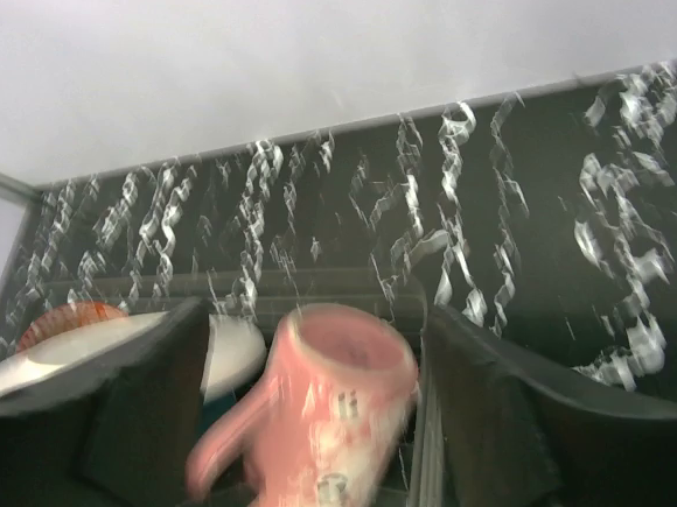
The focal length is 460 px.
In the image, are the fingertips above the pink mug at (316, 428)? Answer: yes
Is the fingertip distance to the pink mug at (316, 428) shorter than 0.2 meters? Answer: yes
